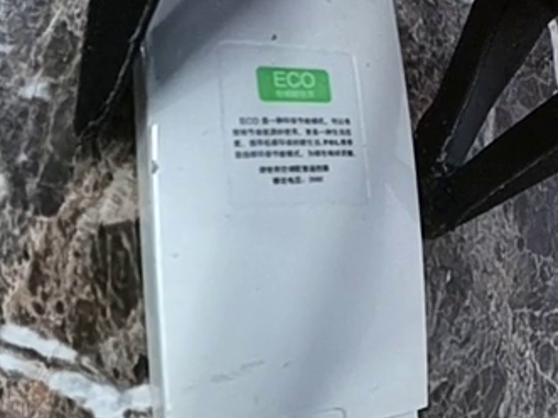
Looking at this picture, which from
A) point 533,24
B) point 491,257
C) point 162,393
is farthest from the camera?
point 491,257

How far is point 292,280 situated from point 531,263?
0.08m

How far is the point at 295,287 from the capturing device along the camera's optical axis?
102 mm

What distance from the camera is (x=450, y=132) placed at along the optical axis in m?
0.12

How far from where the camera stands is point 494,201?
113 millimetres

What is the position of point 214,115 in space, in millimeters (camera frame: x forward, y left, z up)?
(100, 11, 16)

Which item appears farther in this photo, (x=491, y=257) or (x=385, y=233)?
(x=491, y=257)

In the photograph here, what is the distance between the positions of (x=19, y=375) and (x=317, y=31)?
0.09 m

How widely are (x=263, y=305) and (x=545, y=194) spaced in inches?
3.94

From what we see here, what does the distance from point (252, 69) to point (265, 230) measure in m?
0.03

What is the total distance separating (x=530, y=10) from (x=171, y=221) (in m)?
0.09

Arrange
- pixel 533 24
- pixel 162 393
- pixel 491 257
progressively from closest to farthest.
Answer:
pixel 162 393, pixel 533 24, pixel 491 257

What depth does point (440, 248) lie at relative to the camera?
0.452 feet

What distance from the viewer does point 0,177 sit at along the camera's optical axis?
101 mm

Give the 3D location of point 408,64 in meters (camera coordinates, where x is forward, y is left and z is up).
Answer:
(0.142, -0.033, 0.036)

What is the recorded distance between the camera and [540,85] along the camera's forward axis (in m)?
0.16

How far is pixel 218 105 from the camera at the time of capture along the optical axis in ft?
0.33

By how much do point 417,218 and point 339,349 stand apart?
1.21 inches

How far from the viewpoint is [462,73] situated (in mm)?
126

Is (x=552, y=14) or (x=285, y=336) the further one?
(x=552, y=14)

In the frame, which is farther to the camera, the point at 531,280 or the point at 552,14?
the point at 531,280

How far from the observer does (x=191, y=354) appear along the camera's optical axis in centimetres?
9.4

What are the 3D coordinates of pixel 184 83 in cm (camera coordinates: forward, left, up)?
(9.9, 1.6, 2.2)
